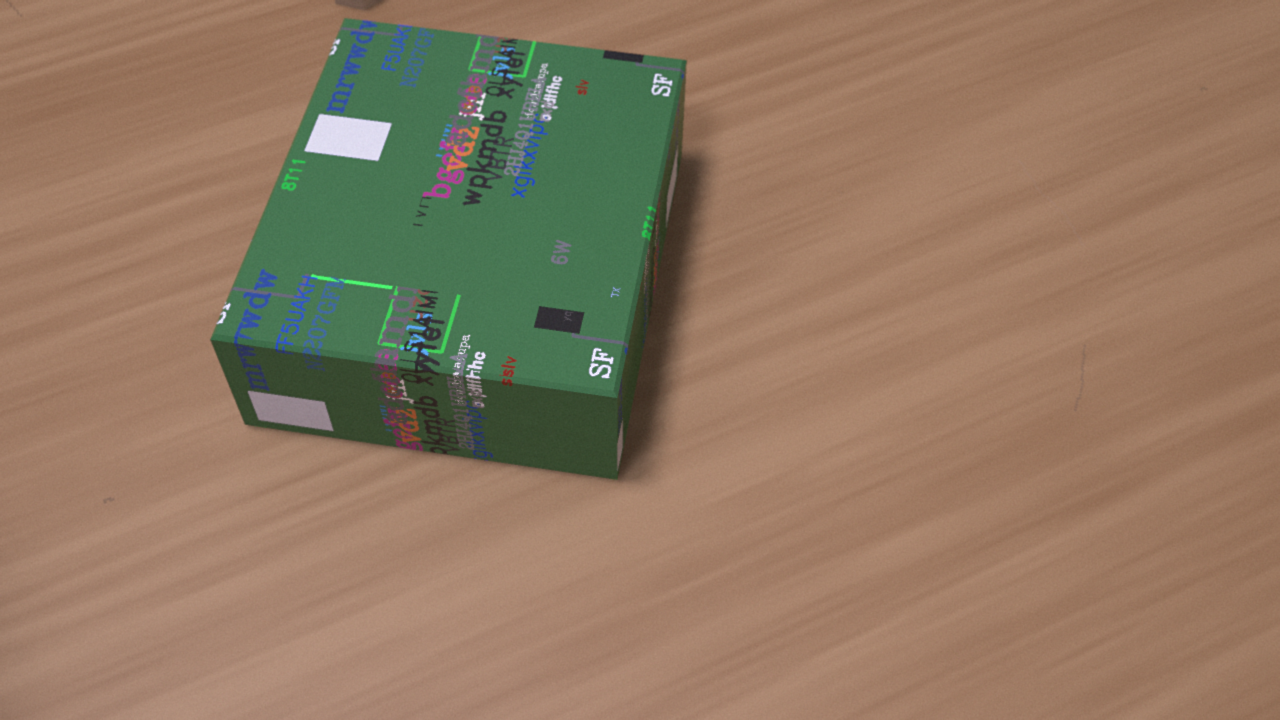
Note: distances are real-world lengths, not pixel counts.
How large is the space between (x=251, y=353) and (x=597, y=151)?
0.07 m

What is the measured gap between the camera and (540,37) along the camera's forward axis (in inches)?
12.92

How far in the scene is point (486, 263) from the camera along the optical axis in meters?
0.25

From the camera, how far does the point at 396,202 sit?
26.0 centimetres

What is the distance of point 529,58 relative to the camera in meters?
0.28

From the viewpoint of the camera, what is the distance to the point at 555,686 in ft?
0.78

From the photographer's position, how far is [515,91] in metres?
0.28

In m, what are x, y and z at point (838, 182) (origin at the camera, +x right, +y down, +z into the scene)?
(0.043, -0.038, 0.303)

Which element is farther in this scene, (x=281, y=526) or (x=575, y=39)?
(x=575, y=39)

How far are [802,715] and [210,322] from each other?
139mm

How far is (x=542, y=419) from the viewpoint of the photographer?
246mm

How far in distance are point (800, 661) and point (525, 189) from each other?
99mm

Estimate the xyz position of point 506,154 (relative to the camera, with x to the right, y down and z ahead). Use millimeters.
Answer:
(-25, -39, 267)

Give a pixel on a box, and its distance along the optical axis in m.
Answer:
[461, 249], 0.254 m

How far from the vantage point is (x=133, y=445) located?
0.864 ft

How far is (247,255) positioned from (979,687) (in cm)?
14.9

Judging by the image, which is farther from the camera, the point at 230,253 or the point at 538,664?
the point at 230,253

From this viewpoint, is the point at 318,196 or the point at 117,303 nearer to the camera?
the point at 318,196
